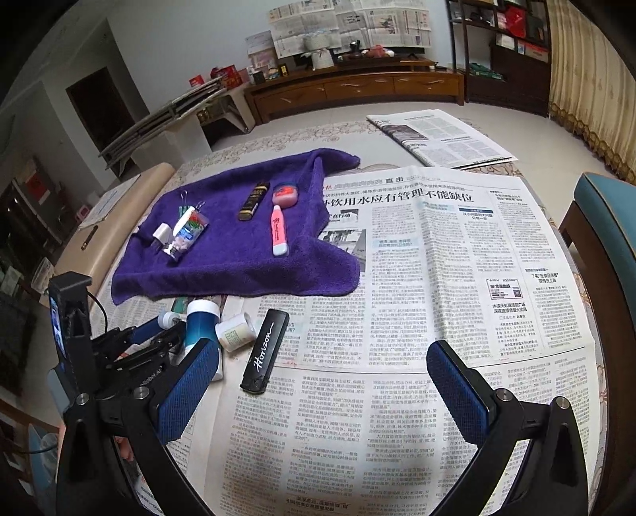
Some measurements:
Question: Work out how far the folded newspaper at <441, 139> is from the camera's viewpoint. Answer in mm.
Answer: The folded newspaper at <441, 139> sits about 358 mm away.

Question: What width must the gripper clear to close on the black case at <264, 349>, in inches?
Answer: Something like 0.9 in.

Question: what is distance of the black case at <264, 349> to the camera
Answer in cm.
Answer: 20.0 cm, roughly.

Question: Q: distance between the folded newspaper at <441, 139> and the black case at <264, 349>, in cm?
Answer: ~43.4 cm

